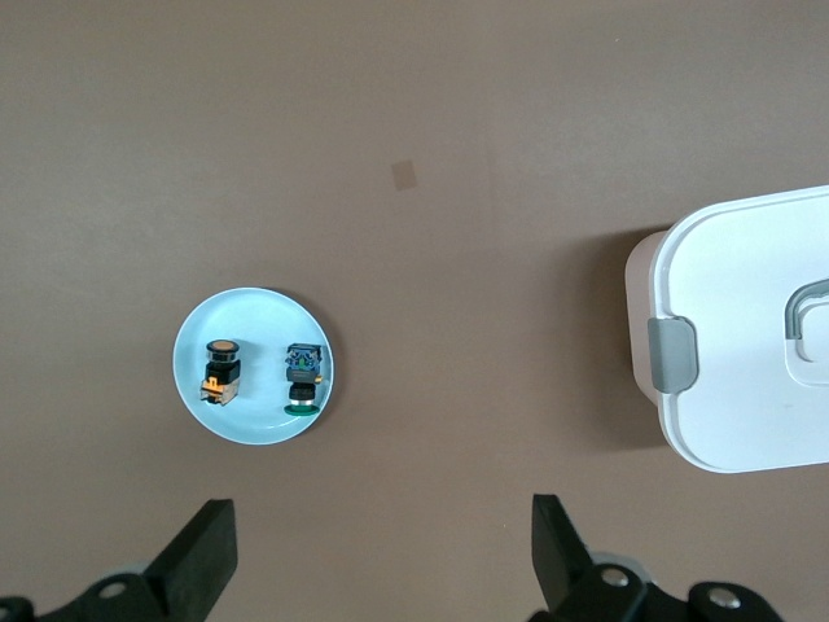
[request] Is the horizontal gap from the orange switch to the right edge bigger than half the image width? Return JSON.
[reply] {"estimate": "yes"}
[request] If the orange switch were pushed to the left in the image, would it end up nearer the photo's centre? Return JSON.
[reply] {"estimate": "no"}
[request] If the robot kept only the right half of the image, would the part of the box at (751, 337) still be visible? Return JSON.
[reply] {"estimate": "yes"}
